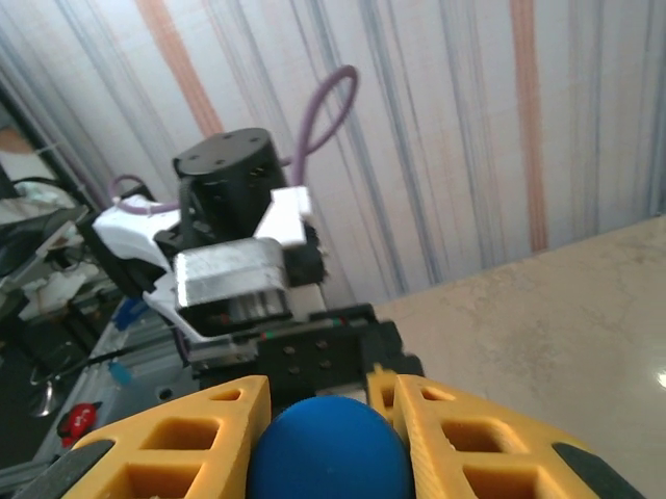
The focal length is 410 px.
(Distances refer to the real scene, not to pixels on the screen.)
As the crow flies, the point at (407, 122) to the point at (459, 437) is 27 in.
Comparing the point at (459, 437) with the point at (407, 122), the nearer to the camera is the point at (459, 437).
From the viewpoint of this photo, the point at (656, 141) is 29 in away.
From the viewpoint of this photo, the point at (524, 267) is 30 in away.
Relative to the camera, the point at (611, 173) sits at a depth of 31 in.
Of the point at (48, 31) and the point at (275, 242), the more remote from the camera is the point at (48, 31).
